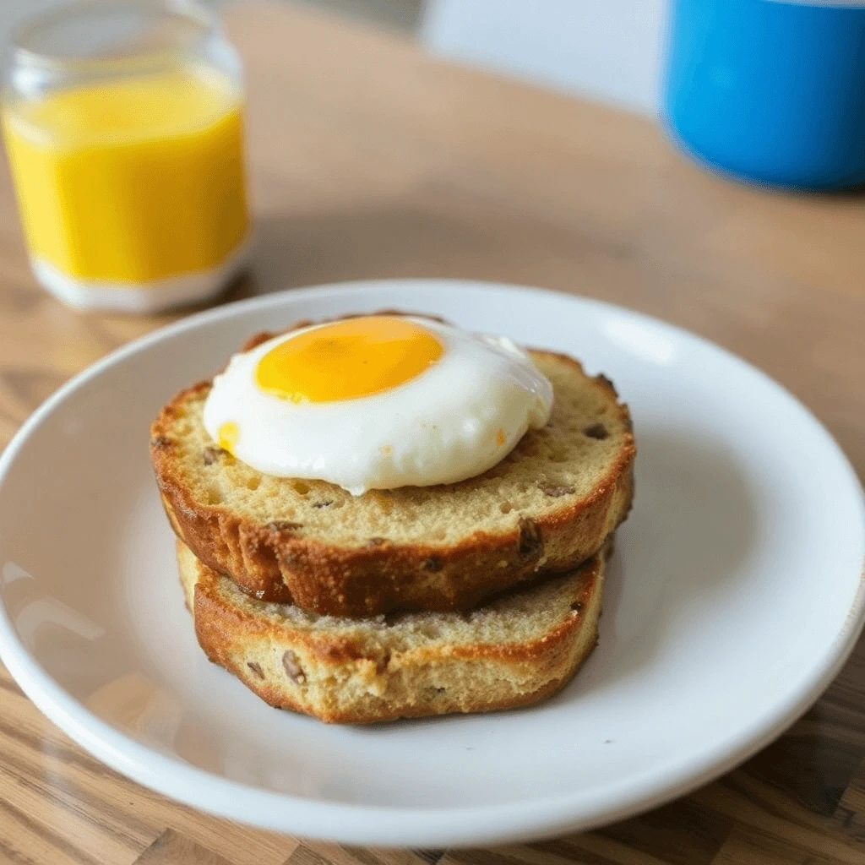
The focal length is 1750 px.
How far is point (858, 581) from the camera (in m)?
0.385
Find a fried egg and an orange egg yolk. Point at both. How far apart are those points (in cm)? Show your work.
Fried egg: at (378, 403), depth ≈ 39.7 cm
Orange egg yolk: at (347, 359), depth ≈ 40.7 cm
Offset across the image ≈ 1.3 cm
Depth offset = 40.7 − 39.7 = 1.0 cm
Straight-line distance = √(offset across the image² + depth offset²) = √(1.3² + 1.0²) = 1.6 cm
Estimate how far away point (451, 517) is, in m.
0.393
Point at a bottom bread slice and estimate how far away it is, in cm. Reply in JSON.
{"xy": [399, 648], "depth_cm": 37.5}
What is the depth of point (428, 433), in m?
0.392
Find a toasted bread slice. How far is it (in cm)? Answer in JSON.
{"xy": [403, 519], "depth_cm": 39.3}
